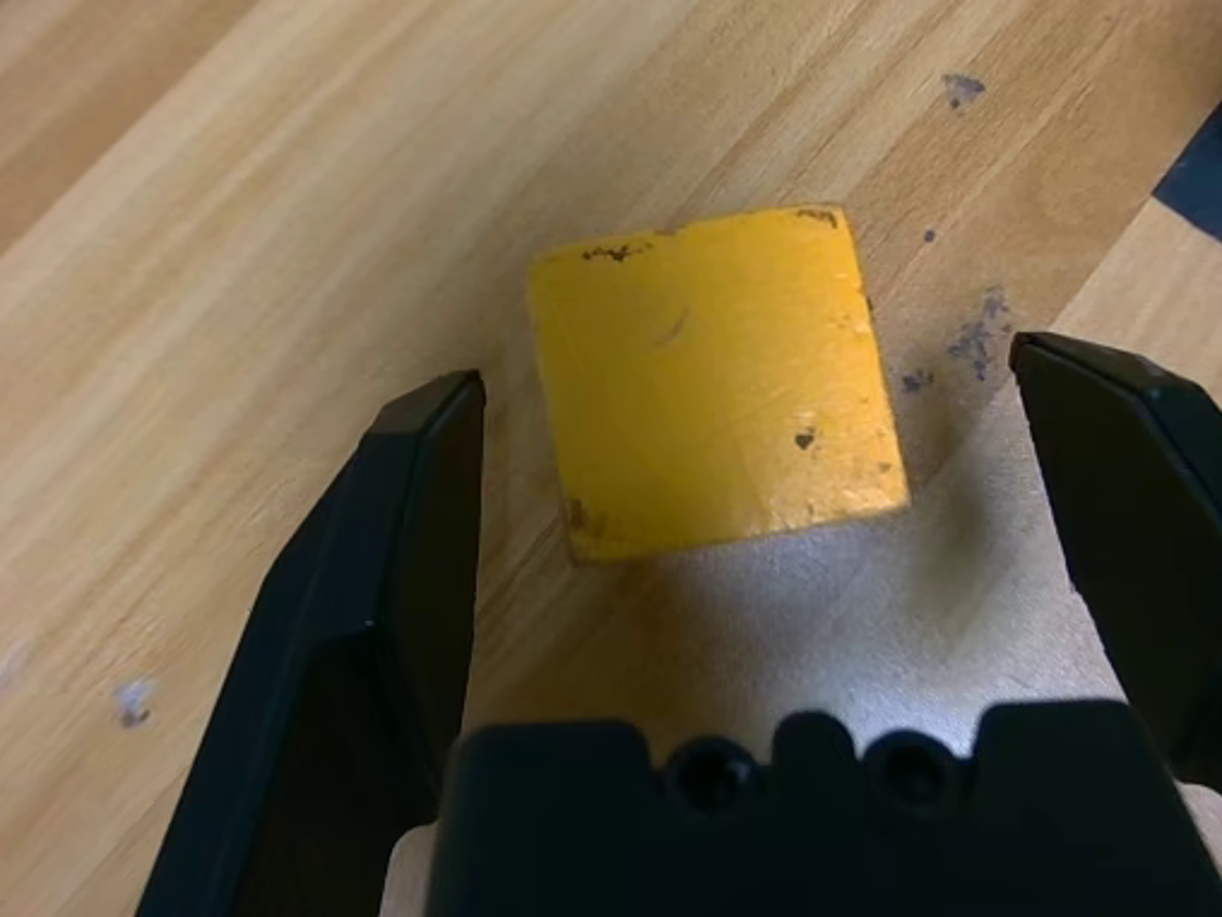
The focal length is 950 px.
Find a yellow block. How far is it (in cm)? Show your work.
Location: (713, 381)
Edge pixels: (549, 414), (878, 350)
Apparent size = √((878 − 549)² + (414 − 350)²) = 335 px
Physical size ≈ 3.8 cm
Distance = focal length × physical size ÷ apparent size = 950 × 3.8 ÷ 335 = 10.8 cm
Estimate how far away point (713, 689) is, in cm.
13.9
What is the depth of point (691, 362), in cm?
10.9
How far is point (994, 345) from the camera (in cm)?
14.9
